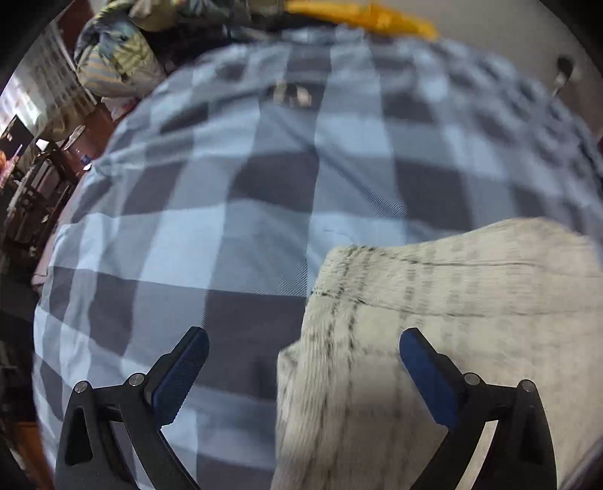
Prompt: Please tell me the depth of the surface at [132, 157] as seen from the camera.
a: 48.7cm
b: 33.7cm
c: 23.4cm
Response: c

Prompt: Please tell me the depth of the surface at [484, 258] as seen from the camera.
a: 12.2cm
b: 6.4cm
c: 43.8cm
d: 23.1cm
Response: a

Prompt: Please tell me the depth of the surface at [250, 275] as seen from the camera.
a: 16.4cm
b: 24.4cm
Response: a

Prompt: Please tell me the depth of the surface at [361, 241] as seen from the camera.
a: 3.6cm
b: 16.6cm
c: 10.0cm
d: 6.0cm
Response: b

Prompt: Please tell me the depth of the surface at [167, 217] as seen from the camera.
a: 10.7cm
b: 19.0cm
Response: b

